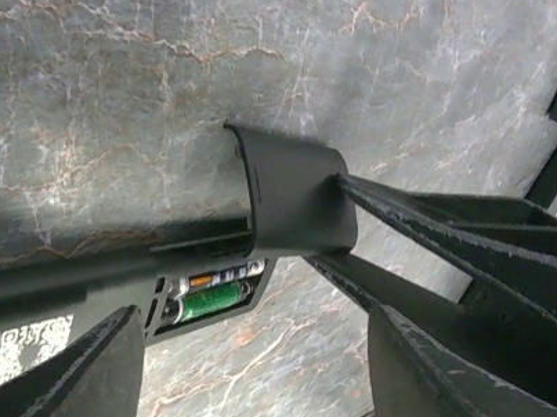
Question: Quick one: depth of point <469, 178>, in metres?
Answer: 0.366 metres

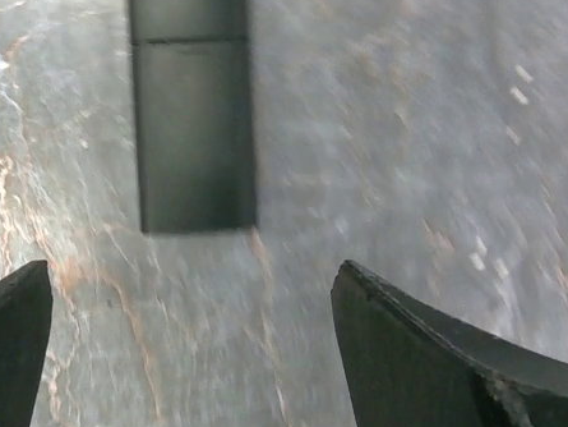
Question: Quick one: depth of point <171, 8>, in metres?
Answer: 0.167 metres

